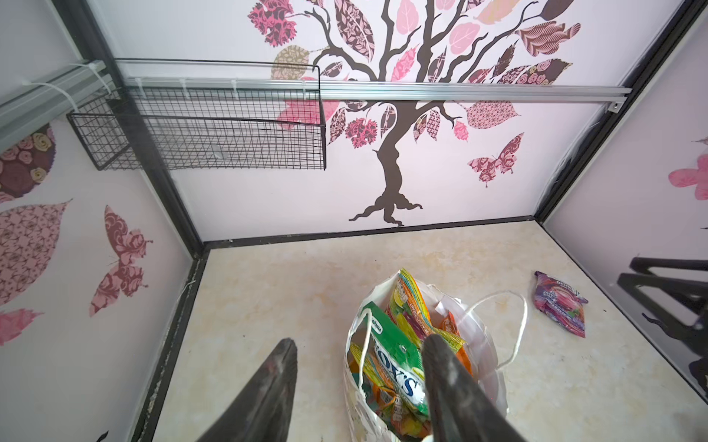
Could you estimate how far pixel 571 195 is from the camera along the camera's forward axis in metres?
0.84

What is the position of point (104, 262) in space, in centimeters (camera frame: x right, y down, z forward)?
(-43.8, 6.8, 44.2)

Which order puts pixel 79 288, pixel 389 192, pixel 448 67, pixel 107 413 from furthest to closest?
pixel 389 192, pixel 448 67, pixel 107 413, pixel 79 288

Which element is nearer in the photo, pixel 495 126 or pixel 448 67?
pixel 448 67

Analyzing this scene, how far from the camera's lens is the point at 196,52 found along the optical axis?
17.77 inches

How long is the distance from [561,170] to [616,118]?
19.9 cm

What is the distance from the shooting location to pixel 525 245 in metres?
0.81

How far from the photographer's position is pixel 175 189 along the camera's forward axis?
2.033 ft

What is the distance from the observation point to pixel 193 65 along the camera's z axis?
463 millimetres

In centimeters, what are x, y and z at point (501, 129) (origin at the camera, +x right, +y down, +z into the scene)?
(42.4, -24.7, 70.2)

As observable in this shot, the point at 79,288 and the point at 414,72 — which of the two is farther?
the point at 414,72

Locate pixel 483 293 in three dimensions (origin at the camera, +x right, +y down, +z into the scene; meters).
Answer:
(0.354, 0.185, 0.681)

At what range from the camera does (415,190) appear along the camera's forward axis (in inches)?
30.99

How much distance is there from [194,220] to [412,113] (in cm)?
65.2

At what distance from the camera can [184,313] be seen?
1.977 ft

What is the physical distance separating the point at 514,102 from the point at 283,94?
1.970ft

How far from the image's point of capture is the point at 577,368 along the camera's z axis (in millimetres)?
565

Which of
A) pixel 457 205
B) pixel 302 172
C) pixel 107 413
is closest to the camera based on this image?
pixel 107 413

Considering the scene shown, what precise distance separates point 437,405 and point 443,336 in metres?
0.31

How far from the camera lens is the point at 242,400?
6.6cm

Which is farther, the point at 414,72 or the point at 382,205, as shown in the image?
the point at 382,205

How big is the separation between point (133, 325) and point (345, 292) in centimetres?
44.4

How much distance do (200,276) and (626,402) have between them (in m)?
1.01
